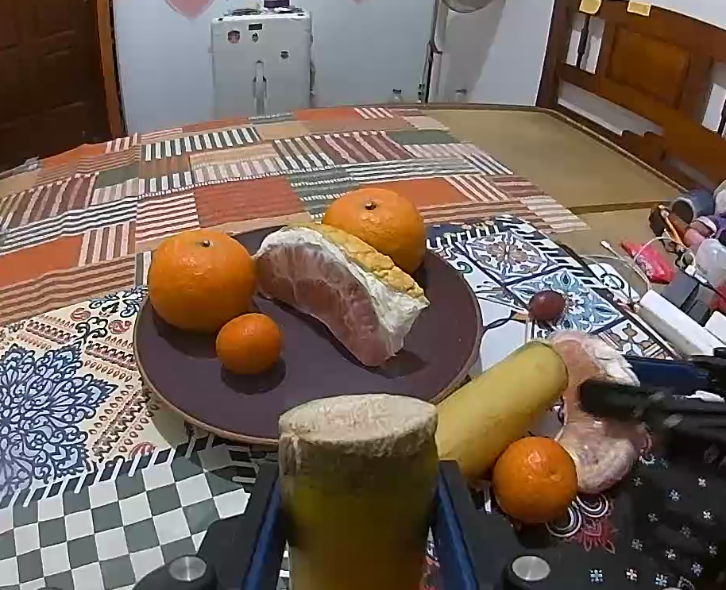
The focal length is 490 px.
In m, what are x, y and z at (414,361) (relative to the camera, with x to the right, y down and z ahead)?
(0.027, 0.035, 0.256)

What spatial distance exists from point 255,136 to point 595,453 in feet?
3.613

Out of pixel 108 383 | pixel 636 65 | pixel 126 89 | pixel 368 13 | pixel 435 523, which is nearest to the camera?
pixel 435 523

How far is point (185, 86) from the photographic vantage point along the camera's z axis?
185.6 centimetres

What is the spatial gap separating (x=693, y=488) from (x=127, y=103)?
218.1 cm

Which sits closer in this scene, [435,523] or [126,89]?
[435,523]

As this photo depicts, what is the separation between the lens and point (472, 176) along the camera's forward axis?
987 mm

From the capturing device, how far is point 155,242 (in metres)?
0.726

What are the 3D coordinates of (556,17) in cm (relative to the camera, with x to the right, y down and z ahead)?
(67.7, -101.1, 144.0)

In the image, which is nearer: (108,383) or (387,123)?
(108,383)

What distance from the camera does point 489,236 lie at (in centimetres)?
40.0

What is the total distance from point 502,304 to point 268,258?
0.157m

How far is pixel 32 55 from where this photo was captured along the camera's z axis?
1.864m

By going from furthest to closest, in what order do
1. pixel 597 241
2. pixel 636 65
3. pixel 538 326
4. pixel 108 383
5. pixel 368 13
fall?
pixel 368 13
pixel 636 65
pixel 597 241
pixel 538 326
pixel 108 383

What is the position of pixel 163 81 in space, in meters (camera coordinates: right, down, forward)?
(-0.831, -0.924, 1.805)

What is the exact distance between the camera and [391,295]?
0.241 meters

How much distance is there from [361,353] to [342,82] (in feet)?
6.932

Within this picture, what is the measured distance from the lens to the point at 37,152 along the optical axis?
2.161m

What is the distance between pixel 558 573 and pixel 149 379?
0.205 m

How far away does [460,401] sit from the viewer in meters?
0.202

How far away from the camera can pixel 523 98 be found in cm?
178.0

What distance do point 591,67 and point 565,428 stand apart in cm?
159.6

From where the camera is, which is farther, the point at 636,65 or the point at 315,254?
the point at 636,65
